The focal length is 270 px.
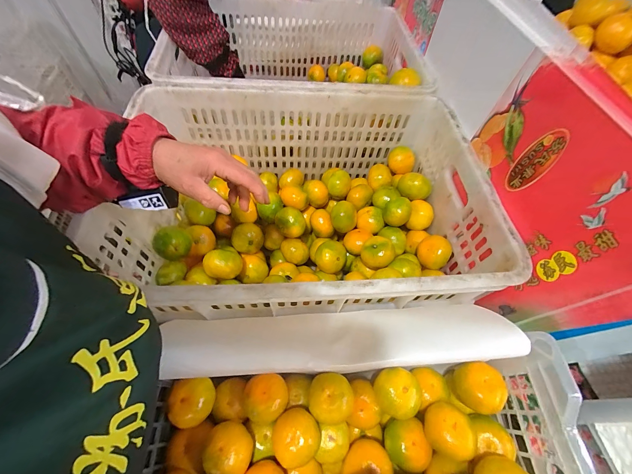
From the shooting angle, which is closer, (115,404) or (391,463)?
(115,404)

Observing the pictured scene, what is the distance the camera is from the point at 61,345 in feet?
0.562

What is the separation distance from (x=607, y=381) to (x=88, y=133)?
97.7cm

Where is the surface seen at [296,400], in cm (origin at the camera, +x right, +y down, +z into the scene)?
(-2.9, 24.0, 39.2)

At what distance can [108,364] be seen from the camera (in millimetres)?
194

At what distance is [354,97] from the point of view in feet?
1.793

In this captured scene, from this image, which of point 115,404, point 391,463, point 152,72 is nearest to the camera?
point 115,404

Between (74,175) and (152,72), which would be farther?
(152,72)

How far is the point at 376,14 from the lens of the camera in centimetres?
77.5

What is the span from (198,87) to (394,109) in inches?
15.51

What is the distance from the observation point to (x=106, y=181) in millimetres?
313

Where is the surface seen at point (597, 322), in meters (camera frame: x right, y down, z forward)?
(0.335, 0.102, 0.318)

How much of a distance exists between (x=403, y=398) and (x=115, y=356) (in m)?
0.341

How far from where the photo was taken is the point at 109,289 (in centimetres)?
20.0

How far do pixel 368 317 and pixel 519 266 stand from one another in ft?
0.694

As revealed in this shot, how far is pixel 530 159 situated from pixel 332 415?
0.440 meters

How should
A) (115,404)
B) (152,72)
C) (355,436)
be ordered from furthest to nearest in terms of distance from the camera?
(152,72)
(355,436)
(115,404)

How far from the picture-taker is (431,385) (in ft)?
1.334

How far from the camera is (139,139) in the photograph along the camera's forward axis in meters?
0.308

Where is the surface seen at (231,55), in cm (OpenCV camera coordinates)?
(-21.9, -47.2, 69.5)

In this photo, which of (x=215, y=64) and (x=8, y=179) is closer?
(x=8, y=179)

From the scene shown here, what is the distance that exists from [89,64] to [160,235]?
2.060 metres

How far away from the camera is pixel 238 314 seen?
40.9cm
